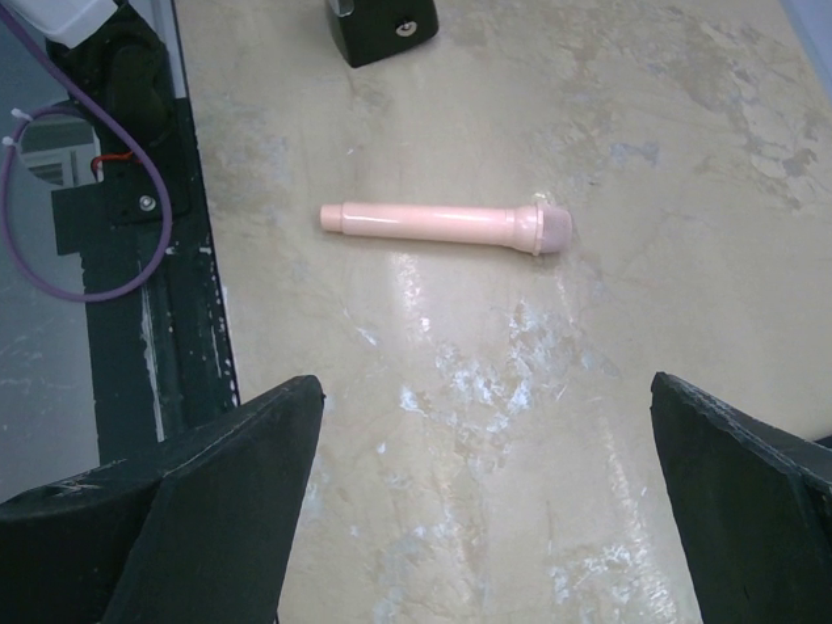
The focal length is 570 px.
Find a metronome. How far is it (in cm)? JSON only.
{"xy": [379, 24], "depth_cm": 58.5}
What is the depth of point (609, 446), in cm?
52.0
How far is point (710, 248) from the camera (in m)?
0.592
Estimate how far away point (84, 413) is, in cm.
46.8
